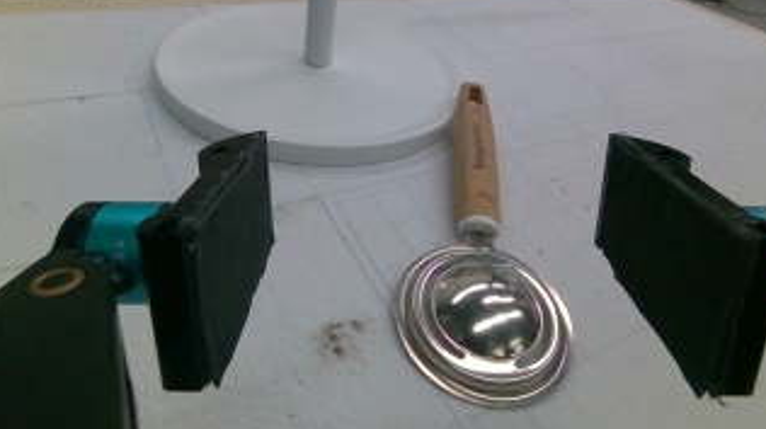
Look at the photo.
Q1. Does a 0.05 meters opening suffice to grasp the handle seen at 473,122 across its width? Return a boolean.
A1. True

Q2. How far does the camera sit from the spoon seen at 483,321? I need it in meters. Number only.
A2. 0.218

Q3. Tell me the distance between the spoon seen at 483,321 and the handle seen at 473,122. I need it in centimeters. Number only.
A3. 12.4

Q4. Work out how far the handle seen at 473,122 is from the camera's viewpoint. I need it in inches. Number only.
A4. 12.1

